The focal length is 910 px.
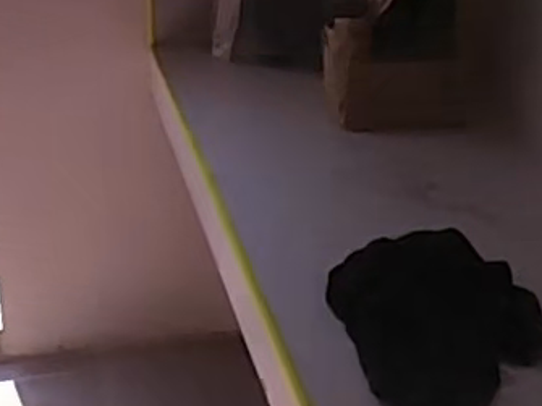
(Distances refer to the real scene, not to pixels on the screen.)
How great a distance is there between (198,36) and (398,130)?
0.725 meters

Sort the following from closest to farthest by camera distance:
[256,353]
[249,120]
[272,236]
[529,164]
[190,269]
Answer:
1. [256,353]
2. [272,236]
3. [529,164]
4. [249,120]
5. [190,269]

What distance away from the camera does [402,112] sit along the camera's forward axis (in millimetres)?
1770

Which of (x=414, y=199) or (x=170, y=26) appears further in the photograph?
(x=170, y=26)

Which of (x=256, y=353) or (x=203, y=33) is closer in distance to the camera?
(x=256, y=353)

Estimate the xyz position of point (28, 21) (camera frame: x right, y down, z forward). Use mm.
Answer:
(-635, -475, 2393)

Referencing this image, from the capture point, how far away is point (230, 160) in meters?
1.683

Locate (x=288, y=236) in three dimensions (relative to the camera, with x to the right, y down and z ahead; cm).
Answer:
(2.9, 5.5, 146.9)

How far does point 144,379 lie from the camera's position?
98.15 inches

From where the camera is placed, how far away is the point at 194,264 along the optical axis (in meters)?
2.603

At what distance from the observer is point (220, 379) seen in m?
2.347

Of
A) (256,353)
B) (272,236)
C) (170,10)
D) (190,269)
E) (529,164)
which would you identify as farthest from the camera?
(190,269)

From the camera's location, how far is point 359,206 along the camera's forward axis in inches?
61.74

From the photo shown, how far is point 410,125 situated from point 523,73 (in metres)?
0.234

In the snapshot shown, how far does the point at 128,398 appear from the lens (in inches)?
96.45

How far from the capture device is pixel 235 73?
2118 millimetres

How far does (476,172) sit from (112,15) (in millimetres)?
1237

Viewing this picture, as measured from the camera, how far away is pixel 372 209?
1.567 meters

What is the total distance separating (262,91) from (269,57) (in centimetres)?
19.5

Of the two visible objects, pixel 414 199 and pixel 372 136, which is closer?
pixel 414 199

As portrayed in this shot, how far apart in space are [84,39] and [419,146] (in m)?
1.128

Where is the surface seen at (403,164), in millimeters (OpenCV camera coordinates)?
(247, -72, 1685)

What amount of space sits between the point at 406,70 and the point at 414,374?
0.819 meters
